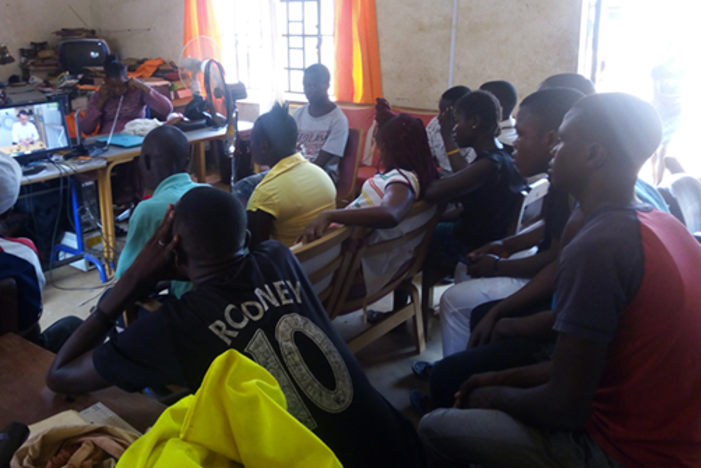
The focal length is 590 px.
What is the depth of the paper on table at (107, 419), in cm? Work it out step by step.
Edges: (94, 403), (139, 436)
True span ≈ 11.0 cm
Span in pixels = √((139 − 94)² + (436 − 403)²) = 56 px
Depth = focal length × true span ÷ span in pixels = 590 × 11.0 ÷ 56 = 115.9 cm
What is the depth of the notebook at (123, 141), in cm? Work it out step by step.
Edges: (97, 138), (142, 144)
True span ≈ 29.9 cm
Span in pixels = √((142 − 97)² + (144 − 138)²) = 45 px
Depth = focal length × true span ÷ span in pixels = 590 × 29.9 ÷ 45 = 392.0 cm
